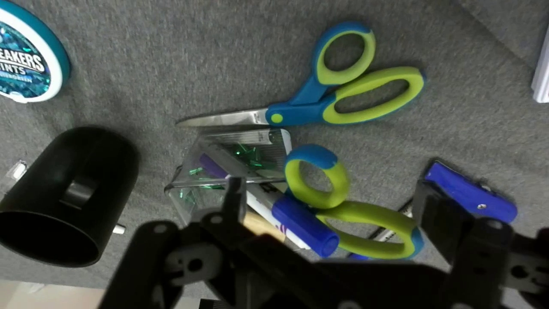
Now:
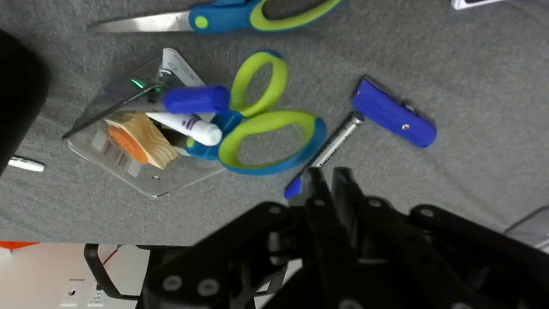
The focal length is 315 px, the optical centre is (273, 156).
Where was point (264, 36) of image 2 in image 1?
[334, 126]
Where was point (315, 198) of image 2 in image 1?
on the gripper
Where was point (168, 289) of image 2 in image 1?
on the gripper
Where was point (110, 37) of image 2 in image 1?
[193, 128]
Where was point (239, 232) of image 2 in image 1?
on the gripper
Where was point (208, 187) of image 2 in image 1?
hidden
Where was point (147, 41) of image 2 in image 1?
[225, 129]
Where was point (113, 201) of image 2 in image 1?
hidden
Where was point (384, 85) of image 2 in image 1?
[457, 166]
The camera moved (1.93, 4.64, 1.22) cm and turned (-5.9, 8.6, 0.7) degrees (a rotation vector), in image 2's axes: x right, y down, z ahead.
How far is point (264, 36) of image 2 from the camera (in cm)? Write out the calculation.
Same point in image 1: (334, 126)
Lens distortion: small
Corrected for the turn = (334, 126) rotated by (5.9, -8.6, -0.7) degrees = (286, 93)
Shift in y = 93 − 36 = 57 px
Pixels from centre = 93 − 156 = -63 px
Depth = (focal length × move down − pixels from centre × move ahead) ÷ shift = (315 × 4.64 − (-63) × 1.22) ÷ 57 = (1461.6 − (-76.86)) ÷ 57 = 1538.46 ÷ 57 = 27.0 cm
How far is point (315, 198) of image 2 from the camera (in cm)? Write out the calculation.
Same point in image 1: it moves with the camera, so can't triangulate
Estimated depth ≈ 13.0 cm
